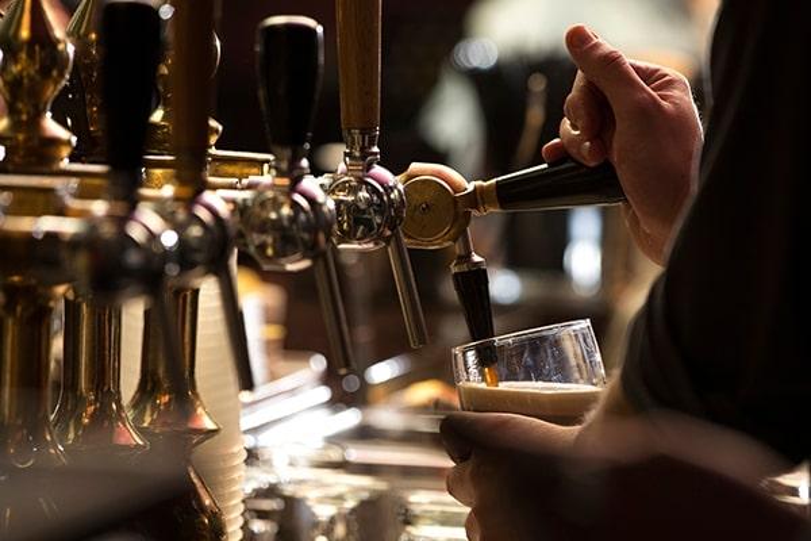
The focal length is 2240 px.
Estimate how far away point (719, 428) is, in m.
1.084
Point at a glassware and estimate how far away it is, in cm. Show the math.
Position in the image: (533, 372)
Opposite edges: (454, 378), (603, 368)
Size in the image = sqrt((603 - 454)^2 + (378 - 368)^2) = 149 px
Actual size ≈ 8.5 cm
Distance from the camera = focal length * actual size / size in the image = 2240 * 8.5 / 149 = 127.8 cm
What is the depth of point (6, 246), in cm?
100.7
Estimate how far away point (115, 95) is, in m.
1.012
